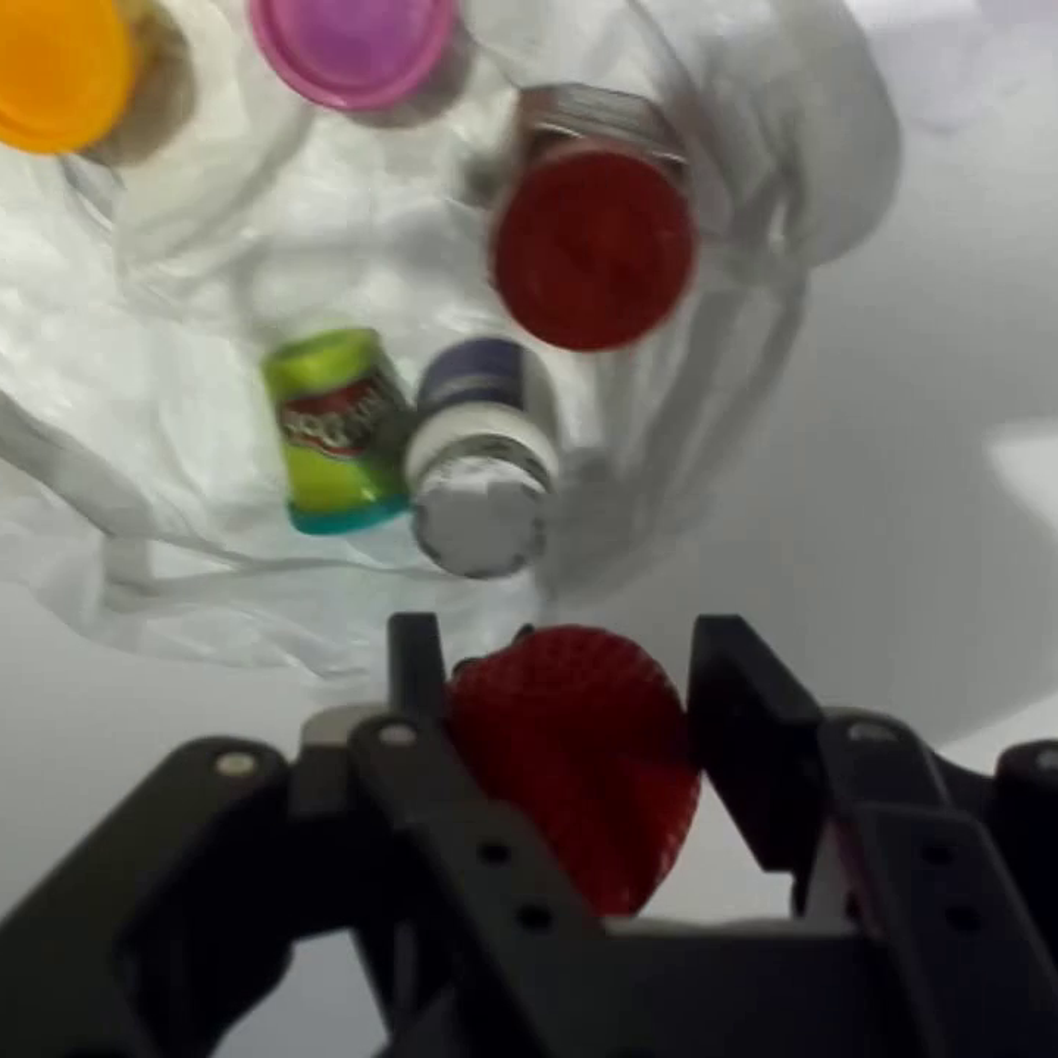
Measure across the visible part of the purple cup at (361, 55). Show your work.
True size ~ 4.4 cm
Edges: (265, 55), (443, 55)
Size in pixels = 443 - 265 = 178 px
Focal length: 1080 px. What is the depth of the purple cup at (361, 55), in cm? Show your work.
Distance = focal length * true size / size in pixels = 1080 * 4.4 / 178 = 26.7 cm
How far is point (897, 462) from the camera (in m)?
0.367
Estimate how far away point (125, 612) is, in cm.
36.0
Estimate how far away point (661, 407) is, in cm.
33.5
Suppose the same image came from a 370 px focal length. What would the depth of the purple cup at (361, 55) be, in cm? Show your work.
Distance = focal length * true size / size in pixels = 370 * 4.4 / 178 = 9.1 cm
